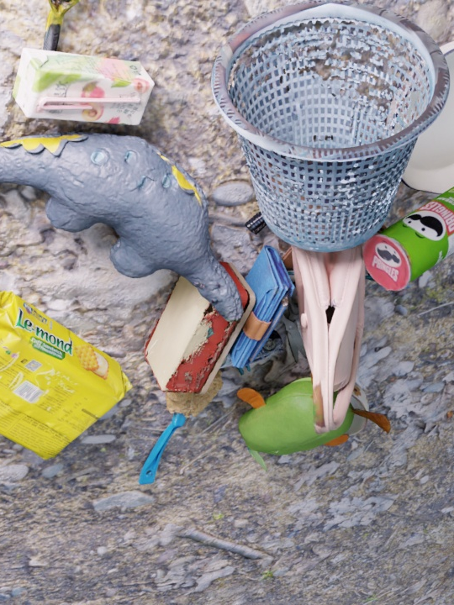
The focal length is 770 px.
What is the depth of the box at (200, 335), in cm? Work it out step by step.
Opposite edges: (231, 264), (161, 389)
Physical span ≈ 18.0 cm
Span in pixels = sqrt((231 - 161)^2 + (389 - 264)^2) = 143 px
Depth = focal length * physical span / span in pixels = 770 * 18.0 / 143 = 96.9 cm
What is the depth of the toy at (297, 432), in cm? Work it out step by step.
Opposite edges: (251, 453), (384, 414)
Physical span ≈ 20.2 cm
Span in pixels = sqrt((384 - 251)^2 + (453 - 414)^2) = 139 px
Depth = focal length * physical span / span in pixels = 770 * 20.2 / 139 = 111.9 cm
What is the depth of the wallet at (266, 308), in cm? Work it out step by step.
Opposite edges: (280, 256), (232, 365)
Physical span ≈ 15.1 cm
Span in pixels = sqrt((280 - 232)^2 + (365 - 256)^2) = 119 px
Depth = focal length * physical span / span in pixels = 770 * 15.1 / 119 = 97.7 cm
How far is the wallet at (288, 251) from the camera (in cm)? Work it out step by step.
Opposite edges: (285, 268), (385, 227)
Physical span ≈ 14.0 cm
Span in pixels = sqrt((385 - 285)^2 + (268 - 227)^2) = 108 px
Depth = focal length * physical span / span in pixels = 770 * 14.0 / 108 = 99.8 cm
